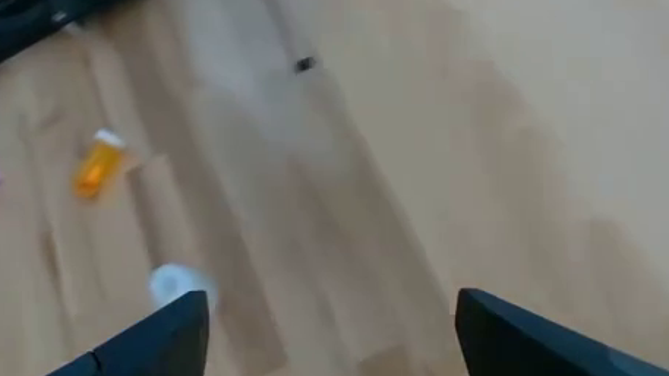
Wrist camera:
If objects were handed over in order from the top of the image to the bottom, which of the white cap at [176, 278] or the orange bottle at [101, 163] would be handed over last?
[A] the white cap [B] the orange bottle
[A]
If the picture were mirrored top-to-bottom, would the white cap at [176, 278] then sit nearer the bottom edge than the orange bottle at [101, 163]?
[A] yes [B] no
[B]
Is it true that the orange bottle at [101, 163] is anywhere but the left half of the image?
[A] no [B] yes
[A]
Which way should a virtual pan shift the view, left or right, so that the white cap at [176, 278] drifts toward the centre?
[A] left [B] right
[A]
